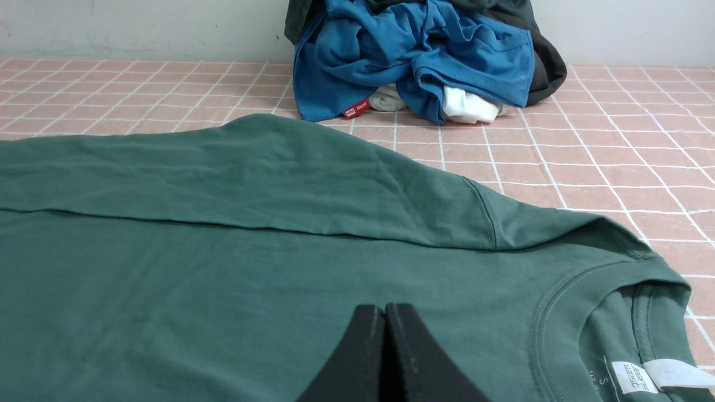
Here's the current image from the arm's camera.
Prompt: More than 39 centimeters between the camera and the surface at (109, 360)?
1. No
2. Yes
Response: 1

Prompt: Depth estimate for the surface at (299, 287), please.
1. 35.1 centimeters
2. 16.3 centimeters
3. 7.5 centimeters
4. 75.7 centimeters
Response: 1

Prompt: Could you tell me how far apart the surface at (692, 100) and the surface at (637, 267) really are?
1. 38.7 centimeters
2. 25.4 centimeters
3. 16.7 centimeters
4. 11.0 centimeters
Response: 1

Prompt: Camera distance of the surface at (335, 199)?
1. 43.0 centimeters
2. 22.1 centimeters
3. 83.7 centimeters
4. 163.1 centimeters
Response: 1

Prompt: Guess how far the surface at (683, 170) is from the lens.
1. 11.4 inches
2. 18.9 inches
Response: 2

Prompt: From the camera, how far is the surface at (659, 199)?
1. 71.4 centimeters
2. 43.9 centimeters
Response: 2

